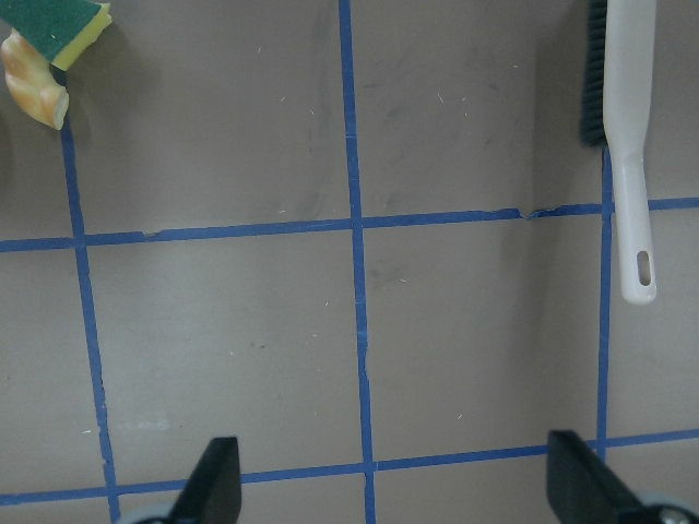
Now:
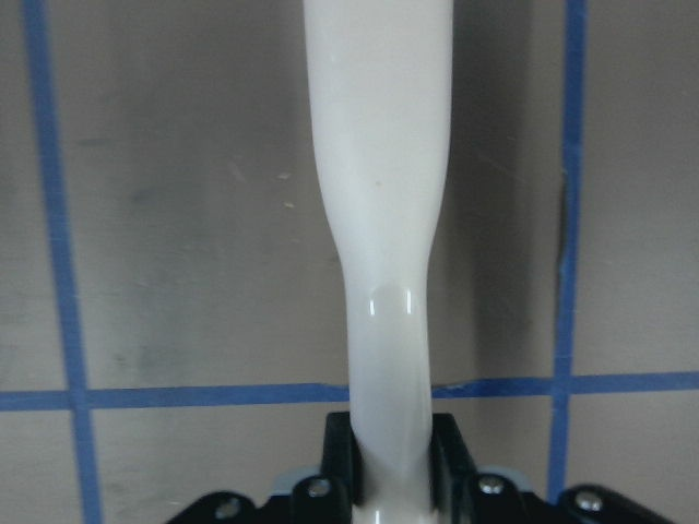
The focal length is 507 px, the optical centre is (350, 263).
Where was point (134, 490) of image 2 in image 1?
[383, 275]
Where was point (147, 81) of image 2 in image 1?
[397, 52]
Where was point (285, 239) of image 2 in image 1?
[464, 131]
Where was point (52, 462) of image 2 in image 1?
[341, 260]
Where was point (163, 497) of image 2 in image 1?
[398, 278]
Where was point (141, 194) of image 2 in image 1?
[392, 110]
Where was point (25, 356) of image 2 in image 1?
[330, 200]
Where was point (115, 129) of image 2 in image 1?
[380, 77]
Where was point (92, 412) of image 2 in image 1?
[363, 230]
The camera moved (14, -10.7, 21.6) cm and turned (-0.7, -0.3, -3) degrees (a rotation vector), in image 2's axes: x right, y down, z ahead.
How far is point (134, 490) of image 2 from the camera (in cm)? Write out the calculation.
Same point in image 1: (383, 275)
Lens distortion: small
Corrected for the turn = (383, 275) rotated by (0.7, 0.3, 3) degrees = (385, 271)
Parallax in x = 385 - 134 = 251 px
Pixels from centre = 385 - 350 = 35 px
Depth = (focal length * move right - pixels from centre * move ahead) / parallax = (507 * 14 - 35 * 21.6) / 251 = (7098 - 756) / 251 = 6342 / 251 = 25.3 cm
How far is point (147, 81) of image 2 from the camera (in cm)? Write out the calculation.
Same point in image 1: (397, 52)
Lens distortion: small
Corrected for the turn = (397, 52) rotated by (0.7, 0.3, 3) degrees = (411, 47)
Parallax in x = 411 - 147 = 264 px
Pixels from centre = 411 - 350 = 61 px
Depth = (focal length * move right - pixels from centre * move ahead) / parallax = (507 * 14 - 61 * 21.6) / 264 = (7098 - 1317.6) / 264 = 5780.4 / 264 = 21.9 cm
